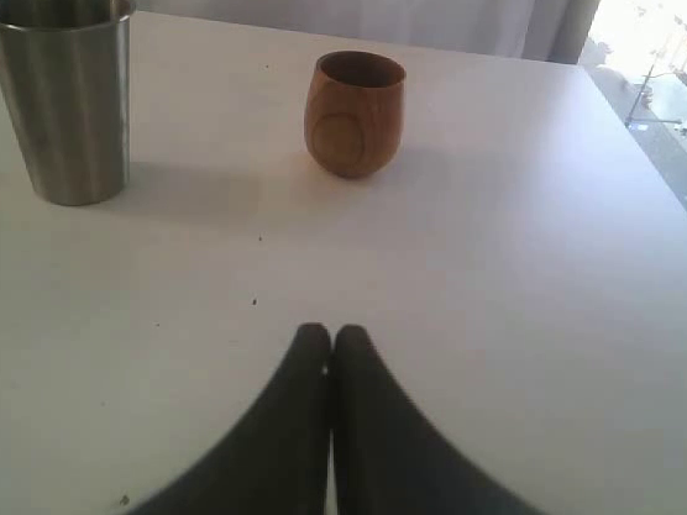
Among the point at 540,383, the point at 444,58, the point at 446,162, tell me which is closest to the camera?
the point at 540,383

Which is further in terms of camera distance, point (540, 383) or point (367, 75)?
point (367, 75)

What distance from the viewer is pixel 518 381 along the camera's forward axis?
329 millimetres

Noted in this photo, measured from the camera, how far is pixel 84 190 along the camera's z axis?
384 mm

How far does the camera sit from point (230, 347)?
31.9 centimetres

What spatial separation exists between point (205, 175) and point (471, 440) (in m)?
0.263

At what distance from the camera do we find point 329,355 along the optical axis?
10.2cm

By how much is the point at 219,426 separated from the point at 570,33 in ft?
2.380

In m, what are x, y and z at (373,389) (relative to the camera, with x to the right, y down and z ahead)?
(0.005, 0.020, 0.096)

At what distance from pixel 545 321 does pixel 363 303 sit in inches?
4.27

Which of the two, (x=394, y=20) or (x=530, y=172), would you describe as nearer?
(x=530, y=172)

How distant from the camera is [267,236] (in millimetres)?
397

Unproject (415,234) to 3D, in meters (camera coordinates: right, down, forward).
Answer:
(0.050, -0.016, 0.421)

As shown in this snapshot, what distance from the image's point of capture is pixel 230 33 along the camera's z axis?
2.242 feet

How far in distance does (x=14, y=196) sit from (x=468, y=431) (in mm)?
316

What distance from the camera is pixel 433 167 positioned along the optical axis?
499mm

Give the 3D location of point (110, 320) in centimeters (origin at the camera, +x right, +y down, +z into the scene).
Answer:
(-12.3, 3.3, 32.3)

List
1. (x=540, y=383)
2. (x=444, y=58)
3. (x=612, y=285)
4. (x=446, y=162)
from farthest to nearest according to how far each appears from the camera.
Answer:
(x=444, y=58), (x=446, y=162), (x=612, y=285), (x=540, y=383)

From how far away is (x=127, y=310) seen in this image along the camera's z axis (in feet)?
1.080

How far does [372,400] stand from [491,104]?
1.877 ft

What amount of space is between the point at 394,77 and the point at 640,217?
218 millimetres

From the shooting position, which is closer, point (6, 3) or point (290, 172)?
point (6, 3)

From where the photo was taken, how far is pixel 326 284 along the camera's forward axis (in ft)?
1.207
